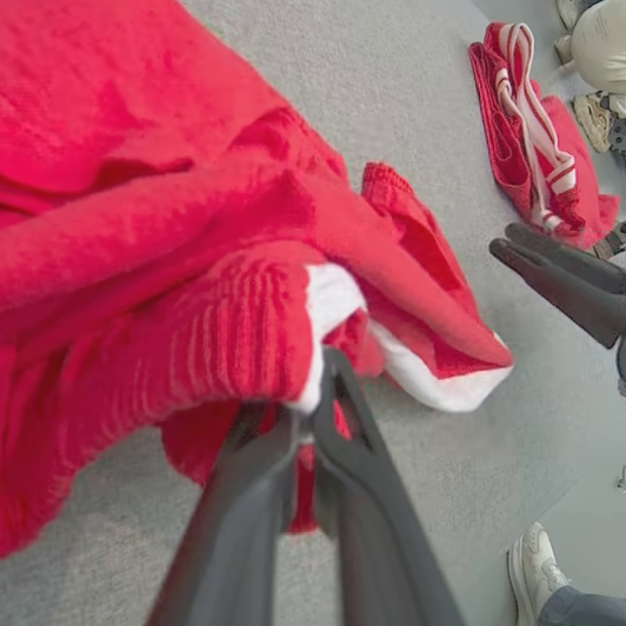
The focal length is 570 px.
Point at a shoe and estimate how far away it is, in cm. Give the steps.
Pixel: (594, 119)
Opposite edges: (582, 95), (610, 147)
Apparent size = √((610 - 582)² + (147 - 95)²) = 59 px
Real size ≈ 24.3 cm
Distance = focal length × real size / apparent size = 570 × 24.3 / 59 = 234.8 cm
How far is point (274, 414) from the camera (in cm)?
8.8
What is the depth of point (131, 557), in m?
0.161
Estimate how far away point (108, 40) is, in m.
0.156
